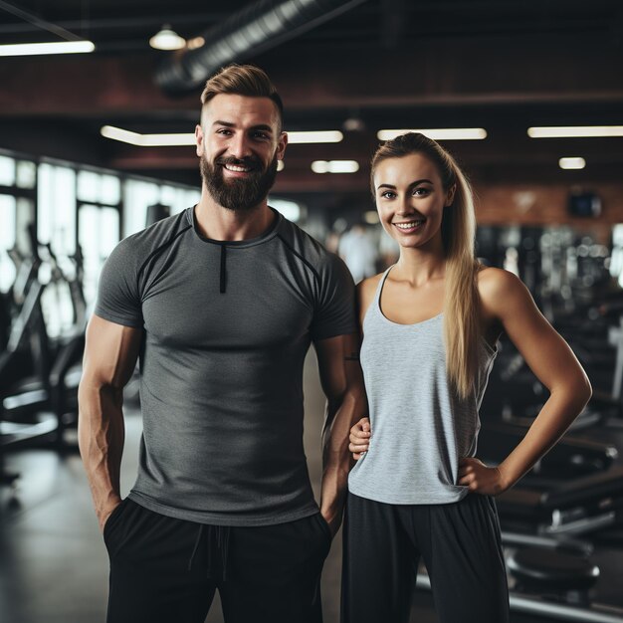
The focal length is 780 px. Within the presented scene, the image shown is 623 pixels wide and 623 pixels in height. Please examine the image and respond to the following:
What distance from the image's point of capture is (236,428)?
1.37 m

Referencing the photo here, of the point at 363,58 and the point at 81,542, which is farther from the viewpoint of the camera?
the point at 363,58

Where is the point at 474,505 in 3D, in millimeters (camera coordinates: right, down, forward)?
(289, 343, 1382)

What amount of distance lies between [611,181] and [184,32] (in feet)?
31.5

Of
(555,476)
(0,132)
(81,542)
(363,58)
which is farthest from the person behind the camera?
(0,132)

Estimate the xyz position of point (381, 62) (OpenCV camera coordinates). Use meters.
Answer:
(0.55, -1.95, 6.10)

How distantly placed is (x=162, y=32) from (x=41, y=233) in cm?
526

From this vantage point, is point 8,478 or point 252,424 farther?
point 8,478

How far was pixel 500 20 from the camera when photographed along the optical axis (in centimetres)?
598

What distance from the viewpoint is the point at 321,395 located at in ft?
22.3

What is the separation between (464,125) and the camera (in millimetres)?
9047

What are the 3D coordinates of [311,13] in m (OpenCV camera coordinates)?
(0.00, -1.38, 3.61)

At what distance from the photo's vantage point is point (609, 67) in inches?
228

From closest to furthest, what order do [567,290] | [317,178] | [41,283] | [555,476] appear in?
[555,476] → [41,283] → [567,290] → [317,178]

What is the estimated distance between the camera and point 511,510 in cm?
318

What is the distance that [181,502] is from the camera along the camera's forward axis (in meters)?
1.38

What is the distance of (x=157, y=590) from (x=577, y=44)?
549 centimetres

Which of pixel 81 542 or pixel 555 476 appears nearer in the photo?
pixel 81 542

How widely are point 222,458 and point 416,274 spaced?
1.63ft

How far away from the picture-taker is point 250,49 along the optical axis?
4.43 m

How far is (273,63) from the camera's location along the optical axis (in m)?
6.41

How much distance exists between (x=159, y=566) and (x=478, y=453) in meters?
2.26

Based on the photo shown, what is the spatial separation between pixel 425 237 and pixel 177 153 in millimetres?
9719
